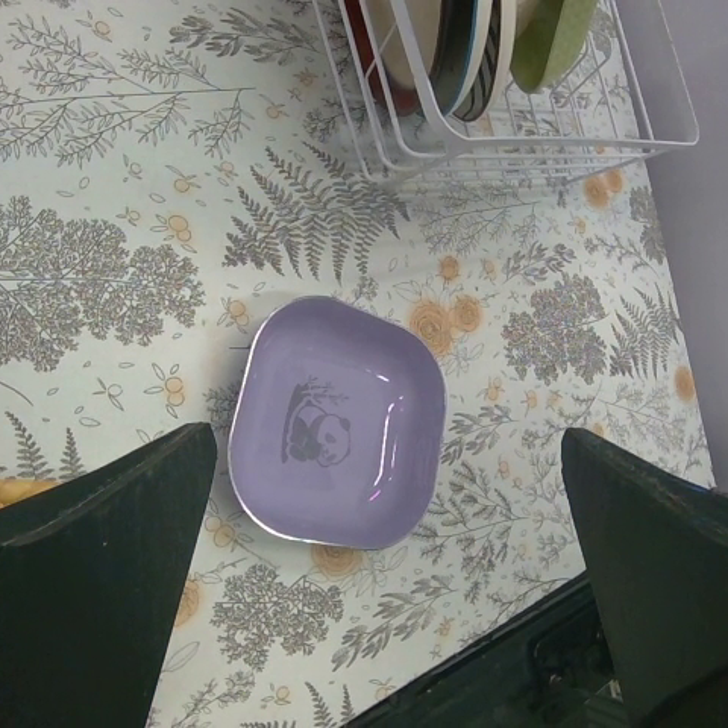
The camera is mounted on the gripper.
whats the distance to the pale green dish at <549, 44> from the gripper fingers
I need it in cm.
32.7 cm
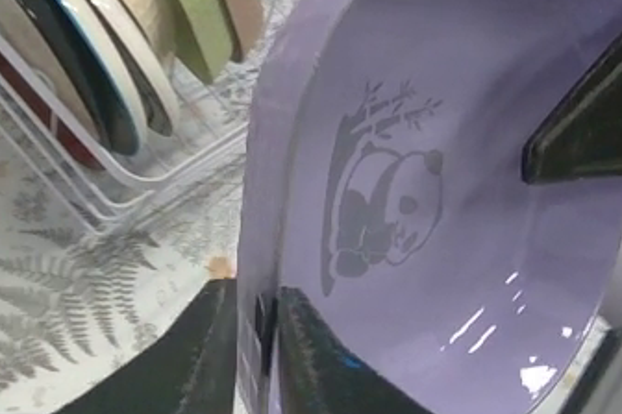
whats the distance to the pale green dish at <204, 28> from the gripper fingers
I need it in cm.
32.8 cm
